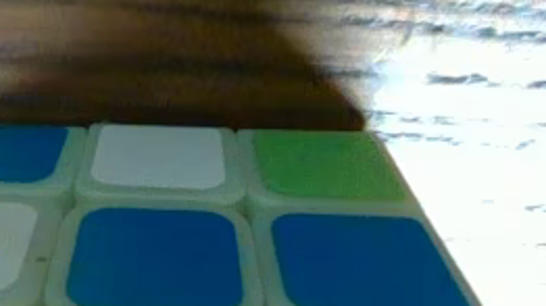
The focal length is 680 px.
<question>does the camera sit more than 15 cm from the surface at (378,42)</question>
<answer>No.</answer>
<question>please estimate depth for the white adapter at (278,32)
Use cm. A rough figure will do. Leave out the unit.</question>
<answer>Not in view.</answer>
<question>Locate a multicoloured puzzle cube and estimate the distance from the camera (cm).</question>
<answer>(149,300), 6 cm</answer>
